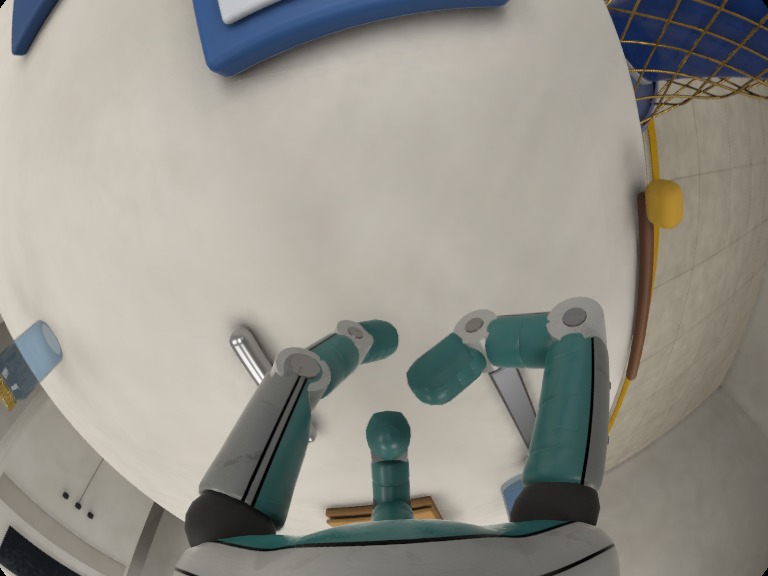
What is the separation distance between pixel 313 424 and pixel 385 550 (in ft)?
0.829

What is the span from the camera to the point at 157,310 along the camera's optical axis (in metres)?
0.187

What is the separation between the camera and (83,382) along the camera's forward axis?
0.765 ft

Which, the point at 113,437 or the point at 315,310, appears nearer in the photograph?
the point at 315,310

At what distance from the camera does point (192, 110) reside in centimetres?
12.8

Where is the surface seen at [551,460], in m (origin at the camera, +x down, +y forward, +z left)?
(0.033, 0.042, -0.032)

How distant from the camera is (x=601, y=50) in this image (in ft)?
0.365

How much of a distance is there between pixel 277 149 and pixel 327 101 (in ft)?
0.131

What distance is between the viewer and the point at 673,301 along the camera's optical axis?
3.788ft

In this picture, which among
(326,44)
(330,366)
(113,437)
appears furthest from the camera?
(113,437)

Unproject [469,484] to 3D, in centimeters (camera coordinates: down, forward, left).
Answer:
(26.7, 31.4, -11.6)

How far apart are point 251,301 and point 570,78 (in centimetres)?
27.0

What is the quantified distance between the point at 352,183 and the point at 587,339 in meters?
0.140

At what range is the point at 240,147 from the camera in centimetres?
14.3

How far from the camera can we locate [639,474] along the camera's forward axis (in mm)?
1853

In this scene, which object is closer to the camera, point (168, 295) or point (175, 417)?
point (168, 295)

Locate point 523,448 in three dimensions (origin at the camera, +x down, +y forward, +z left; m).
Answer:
(0.196, 0.283, -0.170)

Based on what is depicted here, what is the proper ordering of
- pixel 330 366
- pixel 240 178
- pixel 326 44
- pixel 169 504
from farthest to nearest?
pixel 169 504, pixel 240 178, pixel 326 44, pixel 330 366

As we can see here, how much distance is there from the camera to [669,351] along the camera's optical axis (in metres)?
1.349

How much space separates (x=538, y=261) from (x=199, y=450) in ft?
1.397

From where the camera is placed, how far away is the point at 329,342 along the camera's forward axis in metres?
0.098

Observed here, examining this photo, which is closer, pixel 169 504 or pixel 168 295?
pixel 168 295

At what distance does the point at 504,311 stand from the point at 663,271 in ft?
5.642
